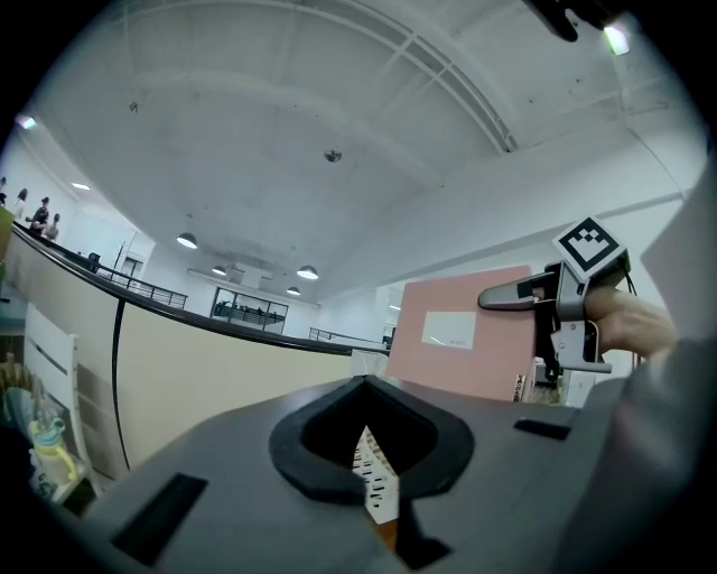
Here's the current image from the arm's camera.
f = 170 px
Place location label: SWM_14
Estimate the real-world distance between the folder located at (x=466, y=336) and the spot at (x=482, y=249). Report lengths in m. around 1.97 m
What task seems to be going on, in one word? Holding
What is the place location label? The place location label is SWM_14.
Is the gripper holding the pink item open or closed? It is closed on the edge of the pink item.
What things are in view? A pink folder-like item with a pale label, a gripper with a square marker, a hand, a white chair, a yellow bottle, hanging lamps and a few people in the distance.
